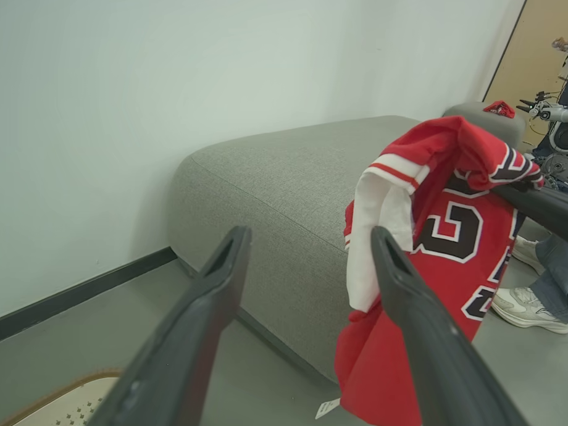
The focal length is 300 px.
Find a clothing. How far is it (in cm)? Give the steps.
Position in the image: (447, 160)
Edge pixels: (350, 412), (475, 125)
Apparent size = √((475 - 350)² + (412 - 125)²) = 313 px
Physical size ≈ 20.8 cm
Distance = focal length · physical size / apparent size = 300 · 20.8 / 313 = 19.9 cm
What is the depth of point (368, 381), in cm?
20.9
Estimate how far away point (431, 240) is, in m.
0.20
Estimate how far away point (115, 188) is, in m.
0.57
